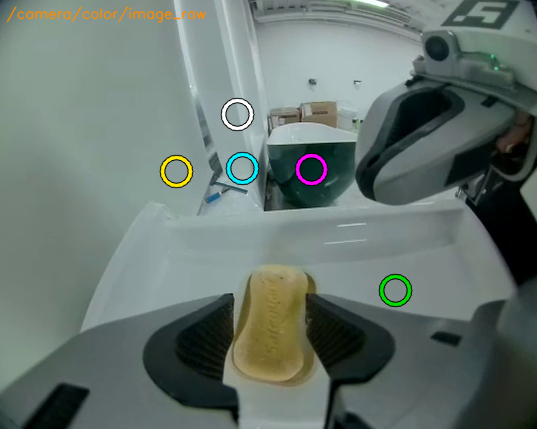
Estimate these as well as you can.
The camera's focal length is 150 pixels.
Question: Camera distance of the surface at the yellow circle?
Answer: 58.7 cm

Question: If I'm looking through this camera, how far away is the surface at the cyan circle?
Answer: 103.8 cm

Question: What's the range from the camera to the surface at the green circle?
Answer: 11.3 cm

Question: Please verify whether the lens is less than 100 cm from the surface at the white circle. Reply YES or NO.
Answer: YES

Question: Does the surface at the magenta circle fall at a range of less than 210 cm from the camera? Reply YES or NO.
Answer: YES

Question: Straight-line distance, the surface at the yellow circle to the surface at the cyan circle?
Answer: 51.6 cm

